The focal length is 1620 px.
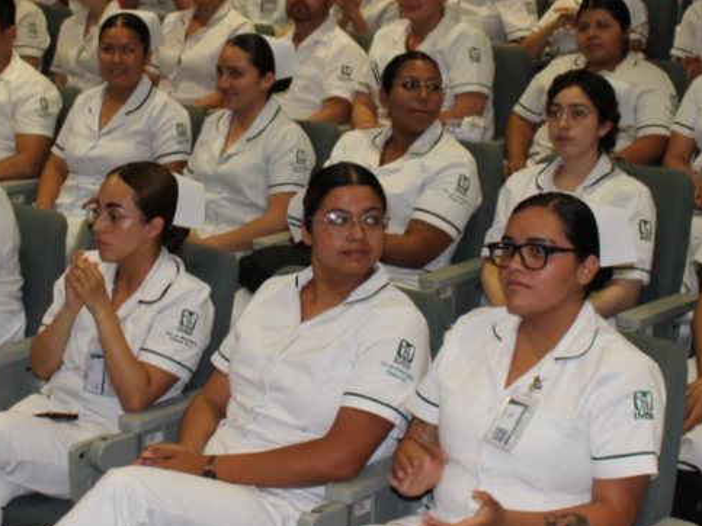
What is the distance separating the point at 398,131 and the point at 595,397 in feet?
5.88

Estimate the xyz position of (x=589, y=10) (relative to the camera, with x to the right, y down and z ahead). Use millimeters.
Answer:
(767, -815, 5284)

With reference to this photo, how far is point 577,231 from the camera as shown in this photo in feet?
10.2

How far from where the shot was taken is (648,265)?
420 centimetres

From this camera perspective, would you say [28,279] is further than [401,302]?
Yes

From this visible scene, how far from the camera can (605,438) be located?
9.87ft

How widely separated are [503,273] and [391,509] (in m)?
0.56

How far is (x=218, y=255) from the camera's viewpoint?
12.6ft

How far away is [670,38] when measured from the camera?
7.10 metres

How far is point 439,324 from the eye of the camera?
367 centimetres

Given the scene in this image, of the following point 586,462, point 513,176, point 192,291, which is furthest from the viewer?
point 513,176

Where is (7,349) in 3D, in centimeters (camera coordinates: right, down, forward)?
(-83, 21, 389)

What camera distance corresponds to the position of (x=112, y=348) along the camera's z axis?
3.58 m

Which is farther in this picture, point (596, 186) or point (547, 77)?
point (547, 77)

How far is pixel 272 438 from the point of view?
3.44m

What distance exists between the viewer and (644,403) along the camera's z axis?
3012mm

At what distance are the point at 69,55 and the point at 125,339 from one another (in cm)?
392

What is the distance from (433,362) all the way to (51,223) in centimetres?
141

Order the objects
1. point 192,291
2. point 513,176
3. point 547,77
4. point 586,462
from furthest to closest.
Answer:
1. point 547,77
2. point 513,176
3. point 192,291
4. point 586,462

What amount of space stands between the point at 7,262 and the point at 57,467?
0.79 m

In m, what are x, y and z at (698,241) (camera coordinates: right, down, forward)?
(1.01, -0.06, 4.83)

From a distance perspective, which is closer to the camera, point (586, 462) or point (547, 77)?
point (586, 462)

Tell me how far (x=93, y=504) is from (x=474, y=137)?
9.46 ft
